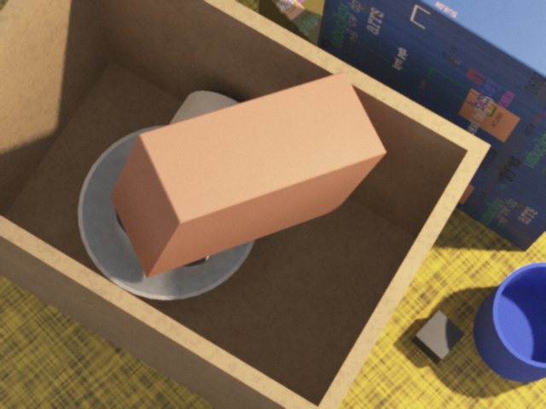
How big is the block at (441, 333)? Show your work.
Actual span ≈ 3.1 cm
Opposite edges: (424, 352), (452, 322)
Span in the image = √((452 - 424)² + (352 - 322)²) = 41 px
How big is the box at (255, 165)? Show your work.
Actual span ≈ 16.7 cm
Opposite edges: (118, 215), (371, 124)
Span in the image = √((371 - 118)² + (215 - 124)²) = 269 px
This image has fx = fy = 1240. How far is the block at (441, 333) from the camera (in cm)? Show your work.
Distance from the camera = focal length · actual span / span in the image = 1240 · 3.1 / 41 = 93.8 cm
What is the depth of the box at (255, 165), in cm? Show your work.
Distance from the camera = focal length · actual span / span in the image = 1240 · 16.7 / 269 = 77.0 cm
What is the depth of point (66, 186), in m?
0.96
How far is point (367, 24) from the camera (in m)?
0.78
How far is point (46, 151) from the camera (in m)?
0.96
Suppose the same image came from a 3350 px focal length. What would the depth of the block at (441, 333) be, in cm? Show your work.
Distance from the camera = focal length · actual span / span in the image = 3350 · 3.1 / 41 = 253.3 cm
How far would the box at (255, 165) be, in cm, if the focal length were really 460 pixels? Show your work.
Distance from the camera = focal length · actual span / span in the image = 460 · 16.7 / 269 = 28.6 cm
